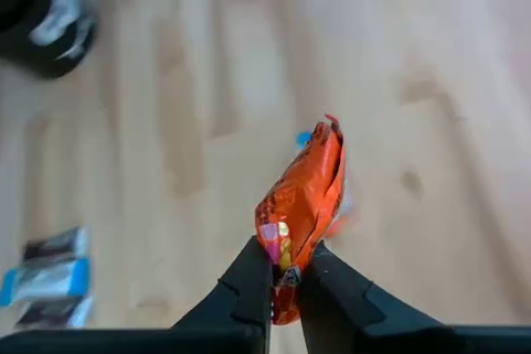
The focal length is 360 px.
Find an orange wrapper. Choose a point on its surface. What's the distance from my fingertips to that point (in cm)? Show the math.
Where the fingertips would meet: at (292, 257), depth ≈ 10.9 cm
Orange wrapper: at (298, 207), depth ≈ 9.6 cm
Forward = object depth − fingertip depth = 9.6 − 10.9 = -1.3 cm
Right of the fingertips ≈ 0.0 cm
Down from the fingertips ≈ -1.5 cm
Straight-line distance = √(forward² + right² + down²) = √((-1.3)² + 0.0² + (-1.5)²) = 2.0 cm
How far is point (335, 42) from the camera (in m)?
0.330
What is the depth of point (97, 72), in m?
0.404
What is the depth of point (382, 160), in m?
0.289
